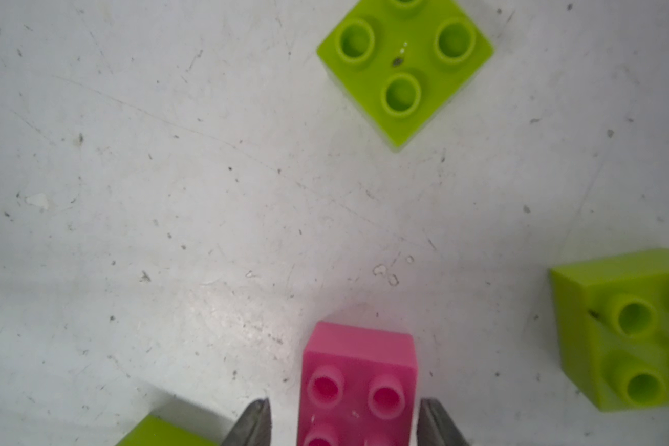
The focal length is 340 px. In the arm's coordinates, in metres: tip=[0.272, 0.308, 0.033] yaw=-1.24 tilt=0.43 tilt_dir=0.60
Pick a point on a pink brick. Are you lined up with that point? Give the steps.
Pink brick: at (358, 379)
Where the gripper would land: (349, 418)
Offset right in the picture ≈ 0.003 m
Offset up in the picture ≈ 0.013 m
Picture right, in the arm's axes = (cos(yaw), sin(yaw)) = (cos(-1.24), sin(-1.24)) = (0.325, -0.946)
Picture up, in the arm's axes = (-sin(yaw), cos(yaw)) = (0.946, 0.325)
Move = offset right × picture right + offset up × picture up = 0.003 × (0.325, -0.946) + 0.013 × (0.946, 0.325) = (0.013, 0.001) m
Goal = tip + move = (0.272, 0.308) + (0.013, 0.001) = (0.285, 0.309) m
Length of the move = √(0.013² + 0.001²) = 0.013 m
Lined up (within 0.02 m)? 0.013 < 0.02, so yes
